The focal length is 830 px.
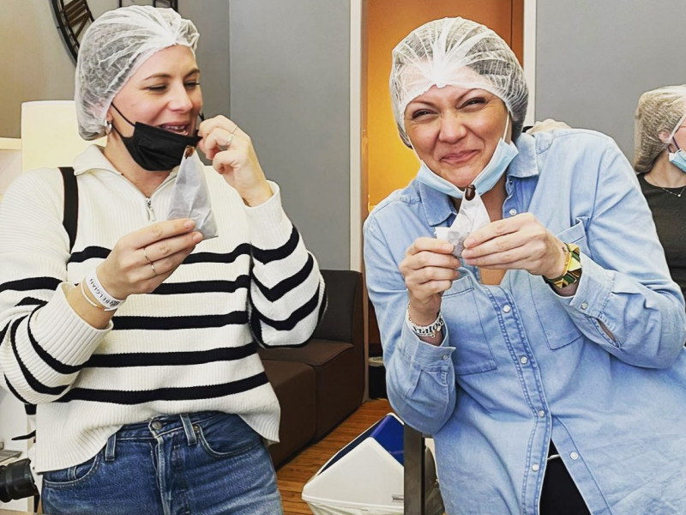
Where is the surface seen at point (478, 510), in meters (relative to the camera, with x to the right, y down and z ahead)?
(0.24, 0.45, 1.47)

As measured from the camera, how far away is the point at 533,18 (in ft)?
15.2

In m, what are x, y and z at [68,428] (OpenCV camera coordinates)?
(-0.45, 0.28, 1.35)

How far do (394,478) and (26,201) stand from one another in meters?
1.41

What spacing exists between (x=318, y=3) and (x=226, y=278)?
396 centimetres

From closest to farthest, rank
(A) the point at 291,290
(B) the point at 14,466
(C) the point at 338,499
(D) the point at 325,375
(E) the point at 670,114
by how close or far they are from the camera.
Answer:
1. (B) the point at 14,466
2. (A) the point at 291,290
3. (C) the point at 338,499
4. (E) the point at 670,114
5. (D) the point at 325,375

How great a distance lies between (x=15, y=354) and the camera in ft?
4.28

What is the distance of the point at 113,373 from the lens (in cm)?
136

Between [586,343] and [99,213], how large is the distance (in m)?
0.87

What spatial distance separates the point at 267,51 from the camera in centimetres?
525

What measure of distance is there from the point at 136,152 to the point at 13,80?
7.09 feet

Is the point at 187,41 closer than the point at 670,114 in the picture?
Yes

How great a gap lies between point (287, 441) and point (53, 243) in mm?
2620

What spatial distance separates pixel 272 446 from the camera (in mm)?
3611

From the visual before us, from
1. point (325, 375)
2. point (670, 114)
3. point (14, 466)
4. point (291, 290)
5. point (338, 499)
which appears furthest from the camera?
point (325, 375)

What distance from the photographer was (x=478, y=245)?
50.3 inches

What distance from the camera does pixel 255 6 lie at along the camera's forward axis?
526 centimetres

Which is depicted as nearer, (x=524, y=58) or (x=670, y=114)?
(x=670, y=114)

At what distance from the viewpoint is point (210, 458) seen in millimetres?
1393

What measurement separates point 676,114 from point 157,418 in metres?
2.34

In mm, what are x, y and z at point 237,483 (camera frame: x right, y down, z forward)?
(-182, 389, 1432)

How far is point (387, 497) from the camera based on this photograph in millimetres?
2408
